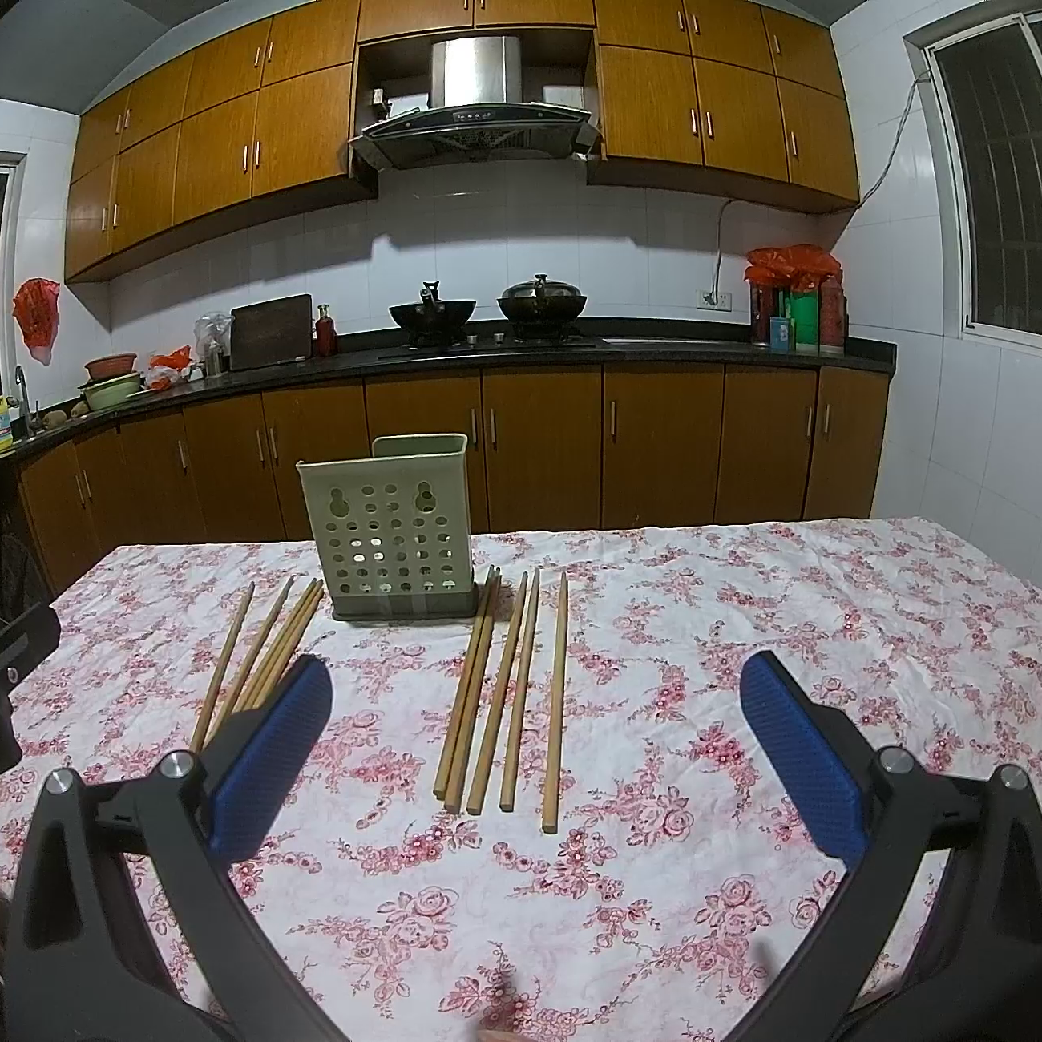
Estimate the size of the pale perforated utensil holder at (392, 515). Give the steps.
Physical span ~ 15.7 cm
Edge pixels: (380, 436), (391, 618)
Apparent span = sqrt((391 - 380)**2 + (618 - 436)**2) = 182 px
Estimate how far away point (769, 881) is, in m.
0.18
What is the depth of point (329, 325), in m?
1.83
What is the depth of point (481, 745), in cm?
27.8
